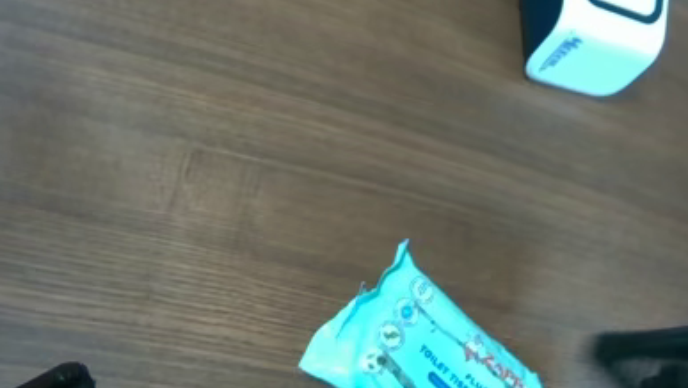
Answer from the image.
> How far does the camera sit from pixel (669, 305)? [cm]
38.6 centimetres
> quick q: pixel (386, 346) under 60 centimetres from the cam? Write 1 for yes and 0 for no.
1
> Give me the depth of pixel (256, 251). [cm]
30.2 centimetres
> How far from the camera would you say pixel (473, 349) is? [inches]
11.5 inches
